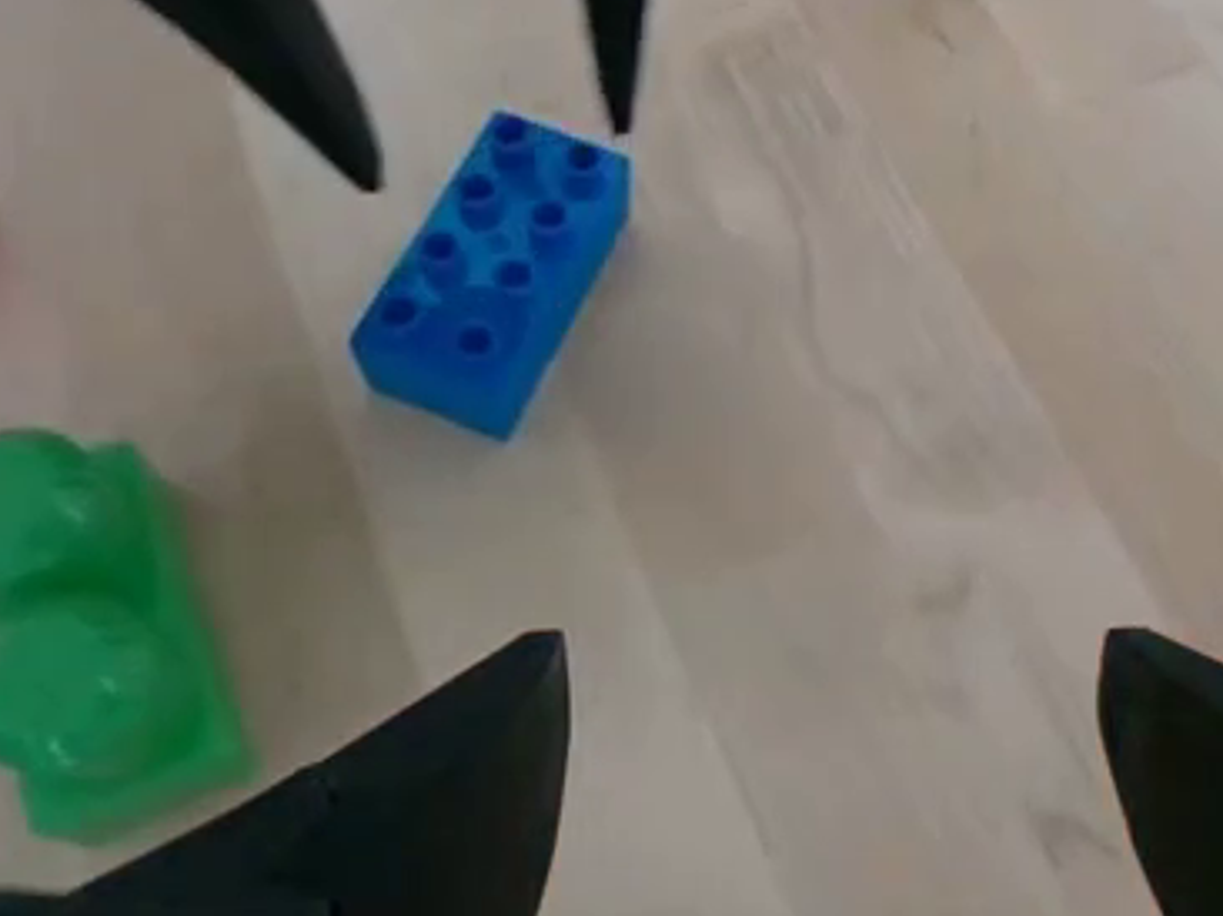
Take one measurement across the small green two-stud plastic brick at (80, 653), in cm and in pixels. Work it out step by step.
Physical span ≈ 6.6 cm
Endpoints: (8, 434), (136, 824)
Span in pixels = √((136 − 8)² + (824 − 434)²) = 410 px
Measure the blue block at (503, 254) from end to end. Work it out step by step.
Physical span ≈ 6.2 cm
Endpoints: (419, 406), (569, 138)
Span in pixels = √((569 − 419)² + (406 − 138)²) = 307 px
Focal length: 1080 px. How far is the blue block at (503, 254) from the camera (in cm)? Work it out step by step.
Depth = focal length × physical span / span in pixels = 1080 × 6.2 / 307 = 21.8 cm
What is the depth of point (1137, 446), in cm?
22.9
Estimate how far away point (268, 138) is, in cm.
24.1
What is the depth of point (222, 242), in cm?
22.9
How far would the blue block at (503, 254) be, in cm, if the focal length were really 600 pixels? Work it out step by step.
Depth = focal length × physical span / span in pixels = 600 × 6.2 / 307 = 12.1 cm
